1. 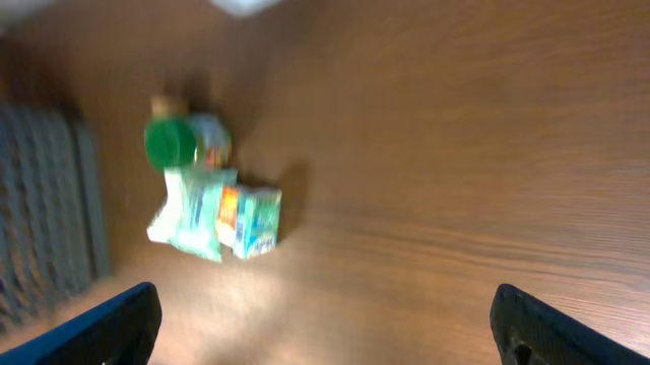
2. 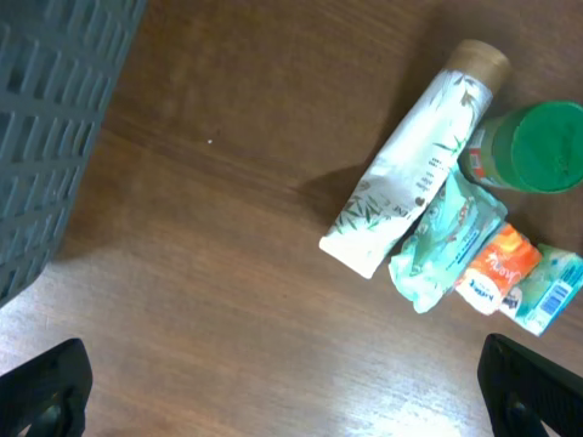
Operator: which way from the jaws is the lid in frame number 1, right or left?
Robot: left
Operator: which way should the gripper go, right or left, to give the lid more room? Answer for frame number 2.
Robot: left
